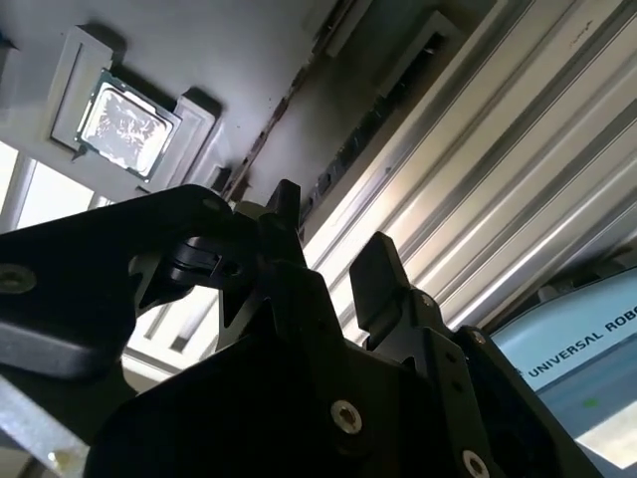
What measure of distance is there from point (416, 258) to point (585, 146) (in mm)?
102

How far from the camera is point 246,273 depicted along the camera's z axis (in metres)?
0.106

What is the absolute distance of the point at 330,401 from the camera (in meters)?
0.063

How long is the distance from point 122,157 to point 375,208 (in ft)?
0.417

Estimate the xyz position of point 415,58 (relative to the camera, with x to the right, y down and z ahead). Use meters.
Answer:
(0.038, -0.070, 0.152)

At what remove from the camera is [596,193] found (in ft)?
0.682

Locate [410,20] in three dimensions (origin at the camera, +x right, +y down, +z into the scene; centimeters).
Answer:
(3.8, -9.0, 16.1)

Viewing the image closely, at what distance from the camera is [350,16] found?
153mm

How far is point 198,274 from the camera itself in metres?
0.098

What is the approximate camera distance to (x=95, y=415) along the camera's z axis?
61 mm

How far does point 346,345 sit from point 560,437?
0.049 m

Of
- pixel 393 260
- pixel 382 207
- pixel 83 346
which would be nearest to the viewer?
pixel 83 346

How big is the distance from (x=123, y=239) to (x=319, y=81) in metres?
0.121

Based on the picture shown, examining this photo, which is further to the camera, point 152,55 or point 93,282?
point 152,55

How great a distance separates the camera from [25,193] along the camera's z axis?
209 mm

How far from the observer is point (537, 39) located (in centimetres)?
17.2

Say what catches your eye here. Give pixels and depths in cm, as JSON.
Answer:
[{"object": "ram", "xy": [272, 130], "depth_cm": 18.4}]

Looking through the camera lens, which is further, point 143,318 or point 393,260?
point 143,318
